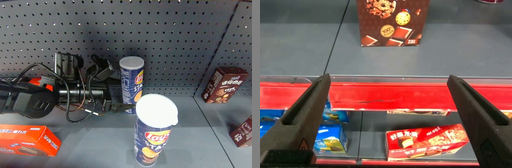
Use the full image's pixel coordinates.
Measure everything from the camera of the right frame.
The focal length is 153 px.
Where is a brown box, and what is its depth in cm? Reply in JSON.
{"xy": [391, 23], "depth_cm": 20.3}
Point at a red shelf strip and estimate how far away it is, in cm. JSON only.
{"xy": [389, 95], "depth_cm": 19.3}
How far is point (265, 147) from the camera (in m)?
0.063
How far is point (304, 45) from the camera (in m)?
0.239
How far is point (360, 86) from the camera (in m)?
0.189
